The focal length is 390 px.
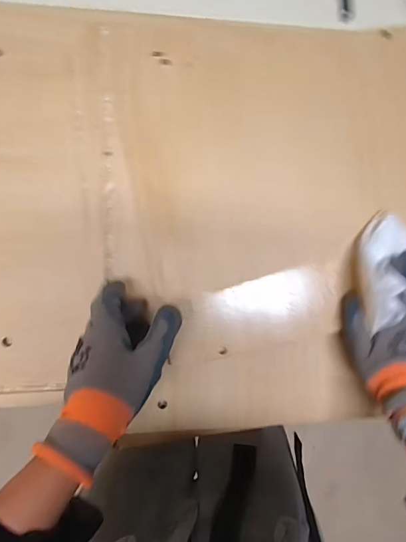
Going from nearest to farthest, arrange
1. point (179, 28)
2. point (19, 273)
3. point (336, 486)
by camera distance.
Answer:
point (179, 28), point (19, 273), point (336, 486)

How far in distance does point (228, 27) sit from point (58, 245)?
0.317 meters

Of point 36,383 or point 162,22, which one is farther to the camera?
point 36,383

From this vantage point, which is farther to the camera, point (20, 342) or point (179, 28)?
point (20, 342)

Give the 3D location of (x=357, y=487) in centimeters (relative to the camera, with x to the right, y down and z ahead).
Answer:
(50.2, 70.2, 119.2)

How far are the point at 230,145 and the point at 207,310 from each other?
0.618ft

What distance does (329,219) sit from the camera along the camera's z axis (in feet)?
1.456

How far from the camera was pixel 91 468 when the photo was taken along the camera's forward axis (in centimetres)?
30.1

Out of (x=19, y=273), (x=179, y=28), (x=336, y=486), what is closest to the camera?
(x=179, y=28)

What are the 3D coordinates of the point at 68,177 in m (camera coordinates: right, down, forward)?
(-0.155, -0.108, 0.467)

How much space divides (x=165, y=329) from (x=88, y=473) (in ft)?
0.421

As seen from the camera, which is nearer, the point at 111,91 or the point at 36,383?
the point at 111,91

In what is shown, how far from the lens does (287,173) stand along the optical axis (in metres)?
0.449

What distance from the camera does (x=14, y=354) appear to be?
0.490 metres

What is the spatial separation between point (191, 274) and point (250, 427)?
20.0 centimetres

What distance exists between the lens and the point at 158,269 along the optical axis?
44.1cm

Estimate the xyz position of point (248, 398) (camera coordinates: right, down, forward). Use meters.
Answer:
(0.055, 0.154, 0.458)

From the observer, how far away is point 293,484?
1.815ft

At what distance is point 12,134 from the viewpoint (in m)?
0.458

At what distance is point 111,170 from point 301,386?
0.338m

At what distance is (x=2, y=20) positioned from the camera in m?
0.469

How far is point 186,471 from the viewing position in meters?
0.589

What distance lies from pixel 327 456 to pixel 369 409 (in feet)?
3.093
